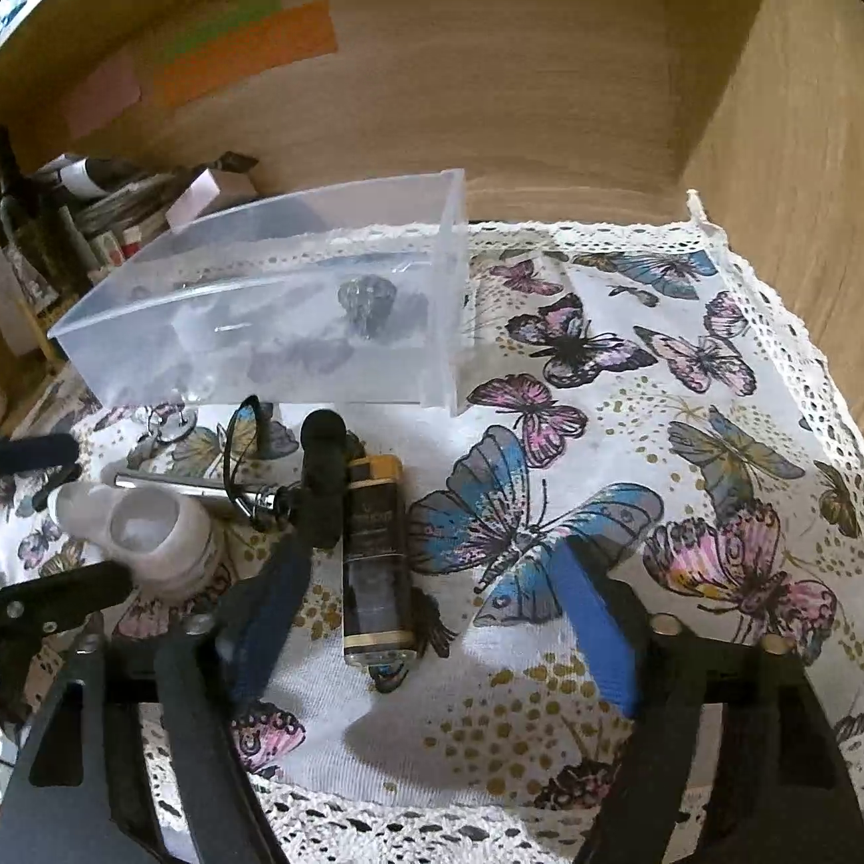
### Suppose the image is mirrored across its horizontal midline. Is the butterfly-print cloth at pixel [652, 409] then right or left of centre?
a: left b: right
b

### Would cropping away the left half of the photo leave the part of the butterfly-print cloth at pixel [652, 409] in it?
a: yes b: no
a

